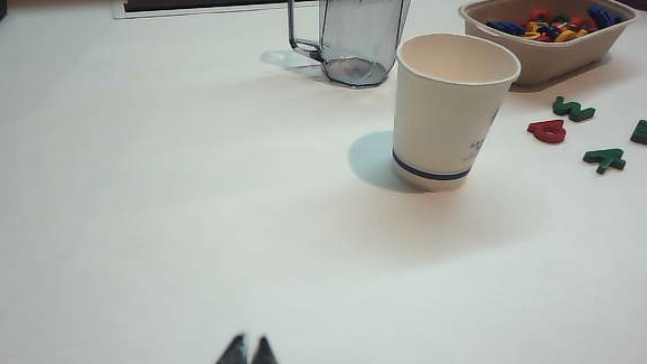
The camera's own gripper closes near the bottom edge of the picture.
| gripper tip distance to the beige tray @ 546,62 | 43.3cm |
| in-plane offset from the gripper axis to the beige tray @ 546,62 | Right by 22.2cm, then down by 6.6cm |
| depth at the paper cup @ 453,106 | 29.2cm |
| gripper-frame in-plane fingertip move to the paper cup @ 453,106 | Right by 9.7cm, then down by 3.9cm |
